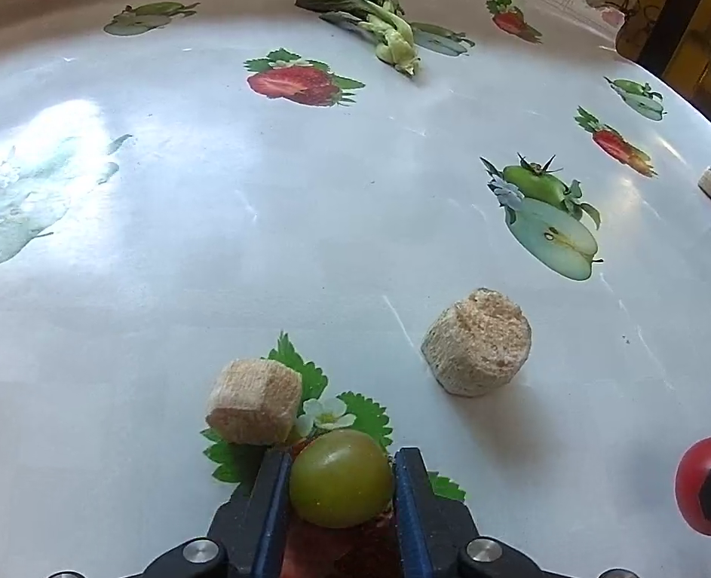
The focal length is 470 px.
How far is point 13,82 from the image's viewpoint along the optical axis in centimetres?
24.7

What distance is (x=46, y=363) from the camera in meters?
0.132

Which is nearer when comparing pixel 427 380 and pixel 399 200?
pixel 427 380

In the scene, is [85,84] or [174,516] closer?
[174,516]

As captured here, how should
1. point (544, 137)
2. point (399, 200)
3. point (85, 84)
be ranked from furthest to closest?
point (544, 137)
point (85, 84)
point (399, 200)

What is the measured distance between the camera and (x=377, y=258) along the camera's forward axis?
7.47 inches

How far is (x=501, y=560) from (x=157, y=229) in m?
0.169

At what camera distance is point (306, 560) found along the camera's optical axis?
112mm

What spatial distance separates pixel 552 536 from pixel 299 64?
311 millimetres

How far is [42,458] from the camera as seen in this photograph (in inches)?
4.40

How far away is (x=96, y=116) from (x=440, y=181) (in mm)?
196

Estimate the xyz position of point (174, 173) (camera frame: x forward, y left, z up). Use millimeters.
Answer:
(201, 83, 56)

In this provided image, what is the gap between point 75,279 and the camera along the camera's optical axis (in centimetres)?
15.5

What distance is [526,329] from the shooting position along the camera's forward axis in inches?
5.76

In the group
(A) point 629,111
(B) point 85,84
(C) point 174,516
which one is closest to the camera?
(C) point 174,516

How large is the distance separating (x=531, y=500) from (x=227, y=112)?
0.782ft

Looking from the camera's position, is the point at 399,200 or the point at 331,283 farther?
the point at 399,200

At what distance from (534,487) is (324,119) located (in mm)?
213

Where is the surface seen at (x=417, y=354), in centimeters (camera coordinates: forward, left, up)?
(16.4, -2.2, -2.3)

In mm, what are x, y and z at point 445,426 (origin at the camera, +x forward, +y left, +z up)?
(148, -30, -45)

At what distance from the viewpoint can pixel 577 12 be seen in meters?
0.506

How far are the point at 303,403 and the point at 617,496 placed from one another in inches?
4.81

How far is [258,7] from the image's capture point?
37.9cm
